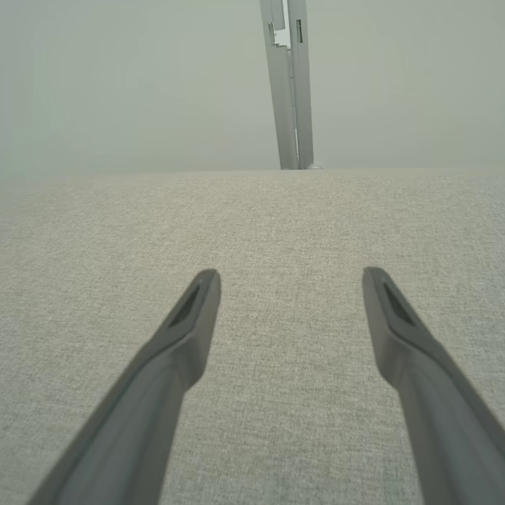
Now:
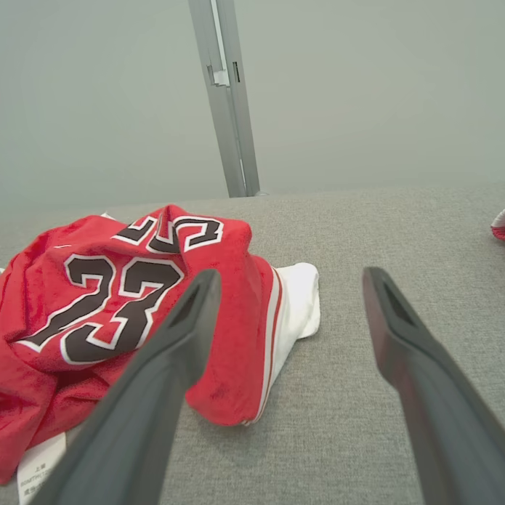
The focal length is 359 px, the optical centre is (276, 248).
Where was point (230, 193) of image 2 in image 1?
[282, 164]
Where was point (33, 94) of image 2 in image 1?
[87, 51]
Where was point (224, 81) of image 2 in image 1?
[285, 42]
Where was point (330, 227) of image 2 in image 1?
[409, 209]
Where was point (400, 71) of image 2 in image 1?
[486, 35]
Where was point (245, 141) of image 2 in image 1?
[302, 109]
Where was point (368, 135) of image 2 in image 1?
[440, 107]
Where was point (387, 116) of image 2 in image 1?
[464, 86]
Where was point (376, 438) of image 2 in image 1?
hidden
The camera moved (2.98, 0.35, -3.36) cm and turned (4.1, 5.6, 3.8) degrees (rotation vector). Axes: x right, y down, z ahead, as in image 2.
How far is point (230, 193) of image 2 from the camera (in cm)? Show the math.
In image 1: (282, 164)
Lens distortion: small
Corrected for the turn = (282, 164) rotated by (-4.1, -5.6, -3.8) degrees = (242, 191)
Parallax in x = 242 - 230 = 12 px
Pixels from centre = 242 - 276 = -34 px
Depth = (focal length * move right - pixels from centre * move ahead) / parallax = (359 * 2.98 - (-34) * (-3.36)) / 12 = (1069.82 - 114.24) / 12 = 955.58 / 12 = 79.6 cm
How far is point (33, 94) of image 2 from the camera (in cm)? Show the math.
In image 1: (87, 51)
Lens distortion: too large to triangulate
Depth by eye ~ 71.2 cm
